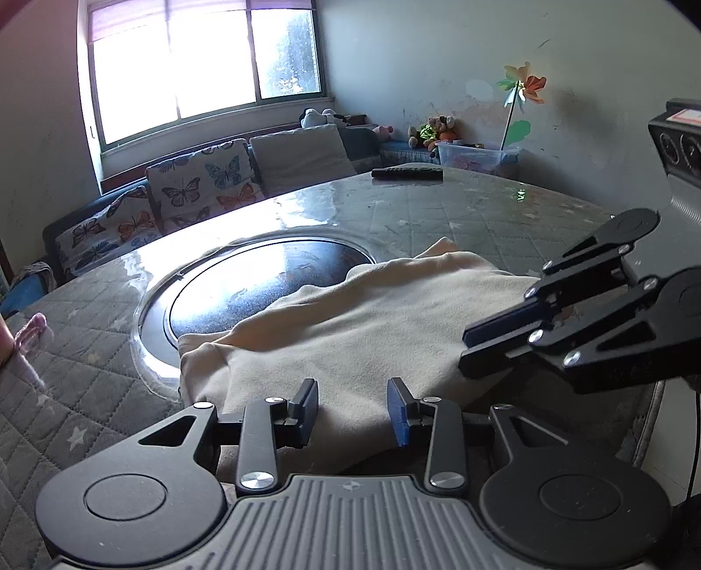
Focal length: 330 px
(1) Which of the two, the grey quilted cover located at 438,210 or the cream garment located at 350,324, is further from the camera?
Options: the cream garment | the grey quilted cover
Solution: the grey quilted cover
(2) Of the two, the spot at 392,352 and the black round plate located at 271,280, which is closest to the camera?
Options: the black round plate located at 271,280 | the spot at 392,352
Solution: the spot at 392,352
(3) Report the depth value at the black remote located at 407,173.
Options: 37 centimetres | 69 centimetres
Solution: 69 centimetres
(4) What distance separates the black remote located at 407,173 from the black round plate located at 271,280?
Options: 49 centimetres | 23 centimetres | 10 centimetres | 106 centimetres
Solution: 49 centimetres
